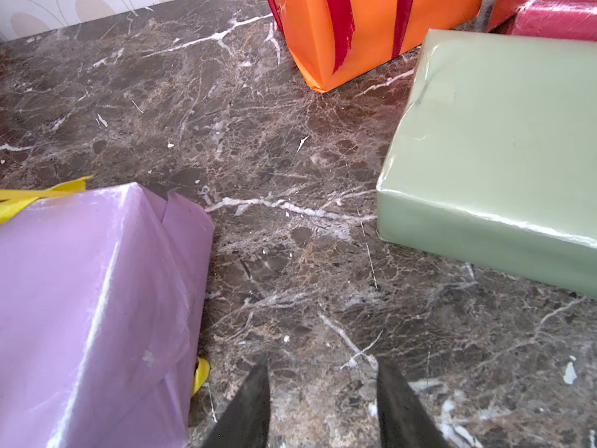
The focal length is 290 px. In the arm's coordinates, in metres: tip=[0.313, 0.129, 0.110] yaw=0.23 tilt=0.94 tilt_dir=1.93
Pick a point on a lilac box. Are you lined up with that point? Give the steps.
Lilac box: pixel (47, 313)
Where the gripper would land, going straight down: (352, 373)
Error right in the image ≈ -0.134 m
Error up in the image ≈ 0.023 m
Image right, in the arm's axes = (cos(yaw), sin(yaw)) = (cos(0.23), sin(0.23)) = (0.974, 0.228)
Image up, in the arm's axes = (-sin(yaw), cos(yaw)) = (-0.228, 0.974)
Move = error right × image right + error up × image up = -0.134 × (0.974, 0.228) + 0.023 × (-0.228, 0.974) = (-0.136, -0.008) m
New position = tip + move = (0.313, 0.129) + (-0.136, -0.008) = (0.177, 0.121) m
Distance to move = √((-0.136)² + (-0.008)²) = 0.136 m
Lined up (within 0.02 m)? 0.136 ≥ 0.02, so no
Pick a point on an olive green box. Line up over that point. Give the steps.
Olive green box: pixel (557, 159)
Where the gripper would land, going straight down: (352, 373)
Error right in the image ≈ 0.116 m
Error up in the image ≈ 0.094 m
Image right, in the arm's axes = (cos(yaw), sin(yaw)) = (cos(0.23), sin(0.23)) = (0.974, 0.228)
Image up, in the arm's axes = (-sin(yaw), cos(yaw)) = (-0.228, 0.974)
Move = error right × image right + error up × image up = 0.116 × (0.974, 0.228) + 0.094 × (-0.228, 0.974) = (0.092, 0.118) m
New position = tip + move = (0.313, 0.129) + (0.092, 0.118) = (0.405, 0.247) m
Distance to move = √(0.092² + 0.118²) = 0.150 m
Lined up before the move (within 0.02 m)? 0.150 ≥ 0.02, so no
